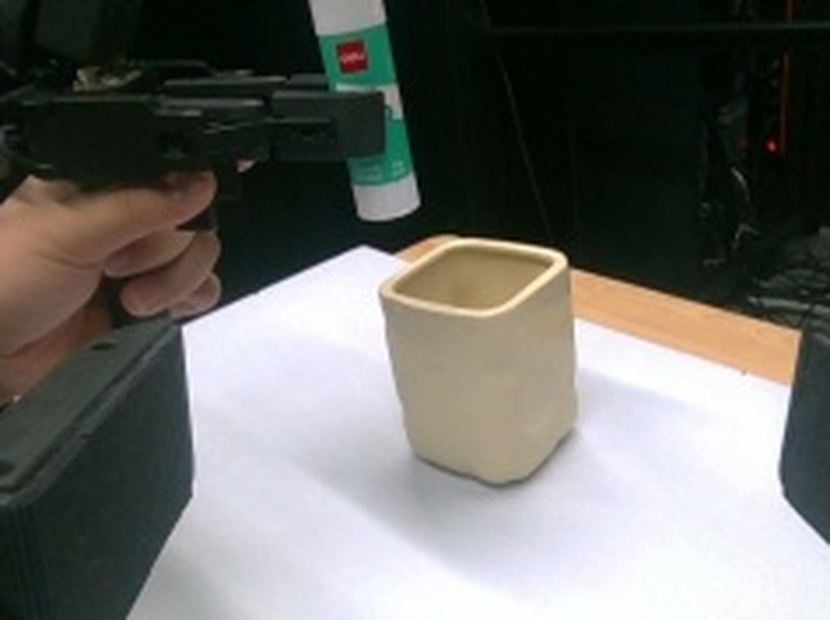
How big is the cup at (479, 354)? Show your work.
Actual span ~ 13.4 cm
Opposite edges: (470, 239), (490, 479)
Span in pixels = sqrt((490 - 470)**2 + (479 - 239)**2) = 241 px
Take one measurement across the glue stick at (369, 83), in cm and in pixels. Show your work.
Actual span ~ 2.0 cm
Opposite edges: (339, 90), (394, 78)
Span in pixels = sqrt((394 - 339)**2 + (90 - 78)**2) = 56 px
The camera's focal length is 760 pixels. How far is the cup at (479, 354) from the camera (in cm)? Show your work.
Depth = focal length * actual span / span in pixels = 760 * 13.4 / 241 = 42.3 cm
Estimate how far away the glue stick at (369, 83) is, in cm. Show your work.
Depth = focal length * actual span / span in pixels = 760 * 2.0 / 56 = 27.1 cm
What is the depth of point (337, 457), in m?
0.454
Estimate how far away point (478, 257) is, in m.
0.433
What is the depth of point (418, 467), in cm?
43.4
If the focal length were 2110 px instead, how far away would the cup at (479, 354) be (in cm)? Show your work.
Depth = focal length * actual span / span in pixels = 2110 * 13.4 / 241 = 117.3 cm
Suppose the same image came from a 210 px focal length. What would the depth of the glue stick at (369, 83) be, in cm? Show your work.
Depth = focal length * actual span / span in pixels = 210 * 2.0 / 56 = 7.5 cm
